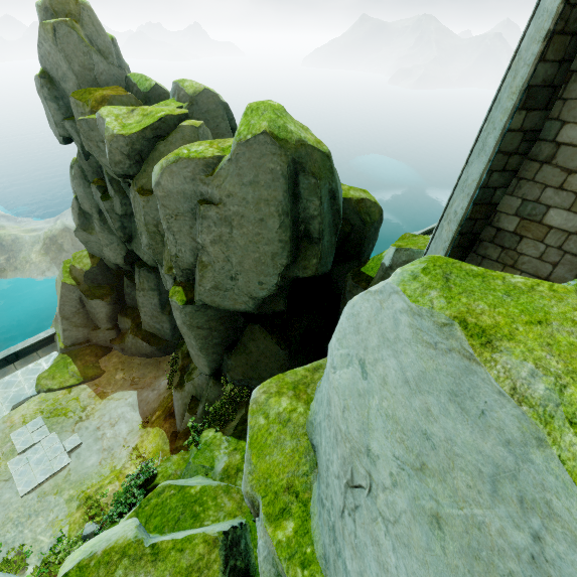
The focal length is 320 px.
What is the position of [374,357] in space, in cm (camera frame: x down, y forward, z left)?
(79, 377, -97)

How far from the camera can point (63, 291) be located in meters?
21.4

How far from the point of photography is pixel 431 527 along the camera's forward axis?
2526 millimetres

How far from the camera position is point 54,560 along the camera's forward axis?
13.8 metres

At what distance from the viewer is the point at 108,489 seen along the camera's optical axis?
51.9ft

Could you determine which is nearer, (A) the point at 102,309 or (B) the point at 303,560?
(B) the point at 303,560

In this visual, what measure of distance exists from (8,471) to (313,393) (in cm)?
2051

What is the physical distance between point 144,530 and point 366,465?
627cm

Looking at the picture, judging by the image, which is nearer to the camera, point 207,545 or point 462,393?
point 462,393

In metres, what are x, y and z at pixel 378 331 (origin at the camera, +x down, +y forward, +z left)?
(0.50, 3.86, -1.04)

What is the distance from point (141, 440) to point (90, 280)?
1166 centimetres

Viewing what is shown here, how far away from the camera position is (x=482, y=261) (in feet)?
24.8

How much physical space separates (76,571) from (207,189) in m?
8.41

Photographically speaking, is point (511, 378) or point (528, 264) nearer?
point (511, 378)

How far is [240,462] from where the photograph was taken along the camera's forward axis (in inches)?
346

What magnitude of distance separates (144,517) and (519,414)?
8.59 meters

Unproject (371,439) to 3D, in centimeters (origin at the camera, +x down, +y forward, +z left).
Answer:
(152, 334, -82)

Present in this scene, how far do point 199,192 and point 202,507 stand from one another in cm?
788

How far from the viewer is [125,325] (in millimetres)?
23493

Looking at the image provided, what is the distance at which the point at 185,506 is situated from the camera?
7809 mm

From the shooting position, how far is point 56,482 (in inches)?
653

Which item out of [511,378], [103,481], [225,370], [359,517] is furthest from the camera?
[103,481]

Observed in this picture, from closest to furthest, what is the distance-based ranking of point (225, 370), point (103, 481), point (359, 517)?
point (359, 517) → point (225, 370) → point (103, 481)
